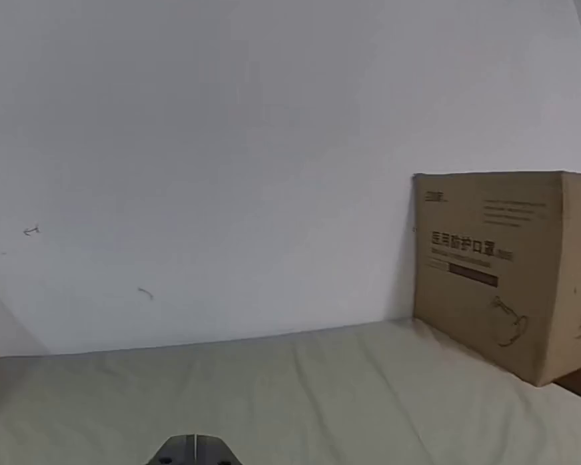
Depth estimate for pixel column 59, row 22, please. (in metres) 0.911 metres
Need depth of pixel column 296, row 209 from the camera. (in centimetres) 118.8 centimetres
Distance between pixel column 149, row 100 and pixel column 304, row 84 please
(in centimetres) 48.1 centimetres
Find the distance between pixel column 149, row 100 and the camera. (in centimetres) 102.5 centimetres
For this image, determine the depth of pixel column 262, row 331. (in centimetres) 118.6 centimetres
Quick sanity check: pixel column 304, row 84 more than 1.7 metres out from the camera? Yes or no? no
